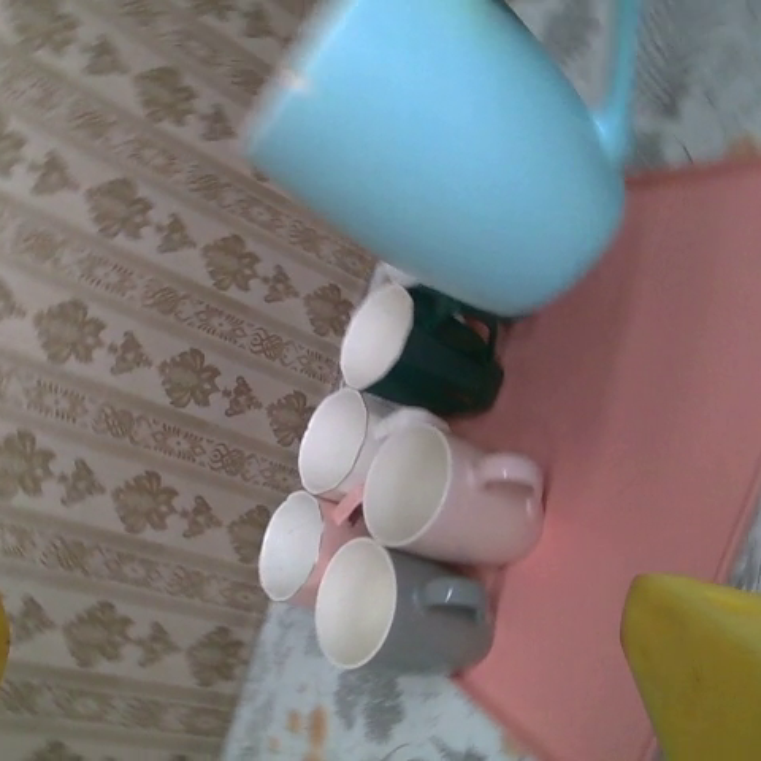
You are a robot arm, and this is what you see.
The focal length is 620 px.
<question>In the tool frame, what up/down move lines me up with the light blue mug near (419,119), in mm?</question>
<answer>63 millimetres up</answer>
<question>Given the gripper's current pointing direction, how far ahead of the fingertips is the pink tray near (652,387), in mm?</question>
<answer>272 millimetres</answer>
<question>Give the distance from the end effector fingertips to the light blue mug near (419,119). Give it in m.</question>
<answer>0.123 metres</answer>
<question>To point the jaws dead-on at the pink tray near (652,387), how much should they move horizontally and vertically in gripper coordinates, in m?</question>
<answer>0.215 metres to the right, 0.097 metres down</answer>
